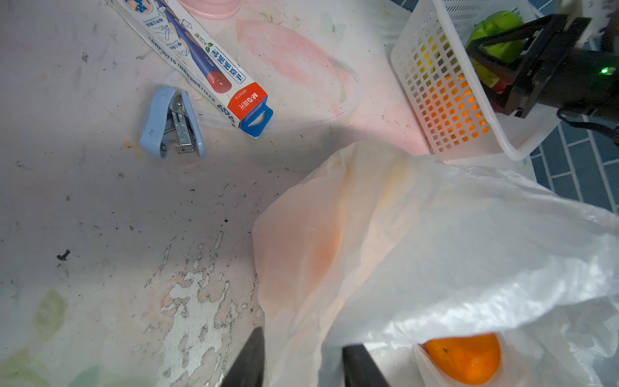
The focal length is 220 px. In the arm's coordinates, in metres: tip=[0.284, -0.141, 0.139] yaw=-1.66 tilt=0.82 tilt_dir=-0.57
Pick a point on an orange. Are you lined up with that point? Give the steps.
Orange: pixel (467, 358)
Going straight down, the gripper lands at: (241, 294)
Error right in the image ≈ 0.230 m
Error up in the image ≈ -0.067 m
Image right, in the arm's axes = (cos(yaw), sin(yaw)) = (cos(-1.66), sin(-1.66)) = (-0.089, -0.996)
Image up, in the arm's axes = (-sin(yaw), cos(yaw)) = (0.996, -0.089)
Move = error right * image right + error up * image up = 0.230 * (-0.089, -0.996) + (-0.067) * (0.996, -0.089) = (-0.087, -0.223) m
New position = tip + move = (0.284, -0.141) + (-0.087, -0.223) = (0.197, -0.364) m
Length of the move = sqrt((-0.087)^2 + (-0.223)^2) = 0.239 m
Lined up (within 0.02 m)? 0.239 >= 0.02, so no
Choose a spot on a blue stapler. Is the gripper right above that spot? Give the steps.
Blue stapler: pixel (171, 110)
Going straight down, the gripper lands at: (241, 294)
Error right in the image ≈ -0.077 m
Error up in the image ≈ 0.155 m
Image right, in the arm's axes = (cos(yaw), sin(yaw)) = (cos(-1.66), sin(-1.66)) = (-0.089, -0.996)
Image up, in the arm's axes = (-sin(yaw), cos(yaw)) = (0.996, -0.089)
Move = error right * image right + error up * image up = -0.077 * (-0.089, -0.996) + 0.155 * (0.996, -0.089) = (0.161, 0.063) m
New position = tip + move = (0.284, -0.141) + (0.161, 0.063) = (0.445, -0.078) m
Length of the move = sqrt(0.161^2 + 0.063^2) = 0.173 m
Lined up (within 0.02 m)? 0.173 >= 0.02, so no
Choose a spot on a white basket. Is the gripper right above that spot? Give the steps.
White basket: pixel (430, 62)
Going straight down, the gripper lands at: (241, 294)
Error right in the image ≈ 0.238 m
Error up in the image ≈ 0.292 m
Image right, in the arm's axes = (cos(yaw), sin(yaw)) = (cos(-1.66), sin(-1.66)) = (-0.089, -0.996)
Image up, in the arm's axes = (-sin(yaw), cos(yaw)) = (0.996, -0.089)
Move = error right * image right + error up * image up = 0.238 * (-0.089, -0.996) + 0.292 * (0.996, -0.089) = (0.270, -0.263) m
New position = tip + move = (0.284, -0.141) + (0.270, -0.263) = (0.554, -0.404) m
Length of the move = sqrt(0.270^2 + (-0.263)^2) = 0.377 m
Lined up (within 0.02 m)? 0.377 >= 0.02, so no
